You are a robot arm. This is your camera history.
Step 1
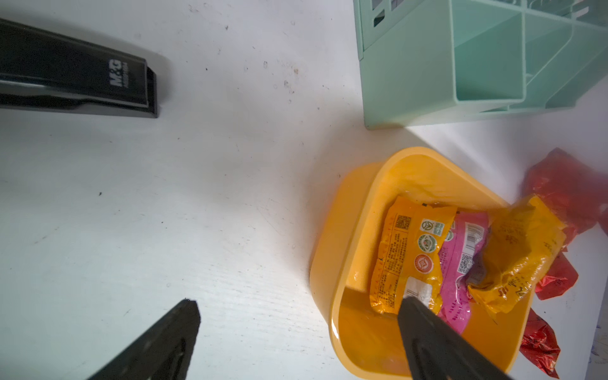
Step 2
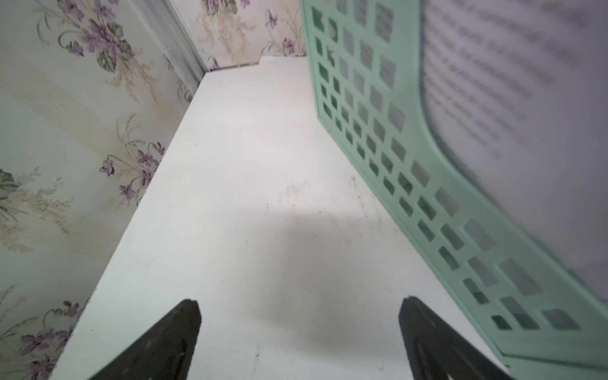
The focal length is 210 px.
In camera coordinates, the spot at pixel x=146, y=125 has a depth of 35 cm.
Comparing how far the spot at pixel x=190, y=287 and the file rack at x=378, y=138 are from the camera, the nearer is the file rack at x=378, y=138.
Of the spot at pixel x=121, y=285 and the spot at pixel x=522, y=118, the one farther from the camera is the spot at pixel x=121, y=285.
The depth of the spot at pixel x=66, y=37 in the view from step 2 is 26 cm.
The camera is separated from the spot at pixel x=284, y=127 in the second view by 28 cm.
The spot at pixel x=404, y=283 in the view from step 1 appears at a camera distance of 19 cm.
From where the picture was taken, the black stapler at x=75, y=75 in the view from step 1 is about 11 cm away.
